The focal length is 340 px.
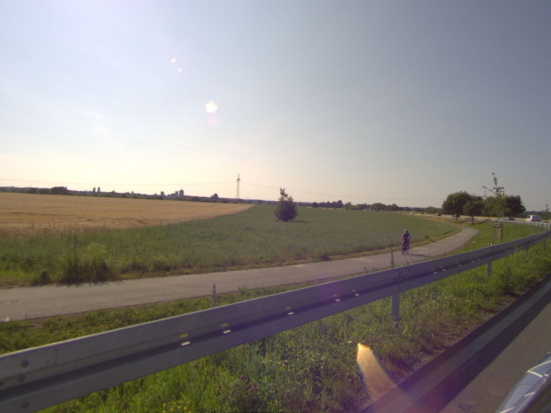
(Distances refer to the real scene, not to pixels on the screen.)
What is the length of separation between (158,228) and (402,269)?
21303 mm

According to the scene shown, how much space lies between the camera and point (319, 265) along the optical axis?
16.9m

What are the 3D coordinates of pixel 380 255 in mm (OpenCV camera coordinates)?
(6936, 3131, 23039)

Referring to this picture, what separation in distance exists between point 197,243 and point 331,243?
10.2 meters

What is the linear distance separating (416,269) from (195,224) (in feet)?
89.9

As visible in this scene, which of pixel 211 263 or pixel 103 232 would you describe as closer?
pixel 211 263

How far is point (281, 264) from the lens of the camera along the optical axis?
53.5 feet

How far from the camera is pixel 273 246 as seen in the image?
69.7ft

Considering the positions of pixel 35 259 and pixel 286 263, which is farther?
pixel 286 263

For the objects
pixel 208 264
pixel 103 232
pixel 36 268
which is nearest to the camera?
pixel 36 268

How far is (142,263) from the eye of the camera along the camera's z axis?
1228 centimetres

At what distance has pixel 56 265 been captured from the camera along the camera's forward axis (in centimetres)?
1066

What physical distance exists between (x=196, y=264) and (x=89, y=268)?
4212mm

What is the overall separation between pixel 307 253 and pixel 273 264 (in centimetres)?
413

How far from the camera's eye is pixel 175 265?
13.1 m

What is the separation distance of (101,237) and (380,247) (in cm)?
2016

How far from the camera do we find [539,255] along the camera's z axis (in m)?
9.66

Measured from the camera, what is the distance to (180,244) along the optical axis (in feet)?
63.1

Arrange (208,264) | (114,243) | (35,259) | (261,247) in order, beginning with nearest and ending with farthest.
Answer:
(35,259)
(208,264)
(114,243)
(261,247)

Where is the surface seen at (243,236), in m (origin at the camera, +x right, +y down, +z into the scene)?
(-2.53, 2.34, 27.09)

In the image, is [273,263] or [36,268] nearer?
[36,268]

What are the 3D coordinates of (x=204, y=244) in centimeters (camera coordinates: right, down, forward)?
(-412, 209, 1957)

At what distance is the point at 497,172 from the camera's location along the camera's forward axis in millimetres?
29877
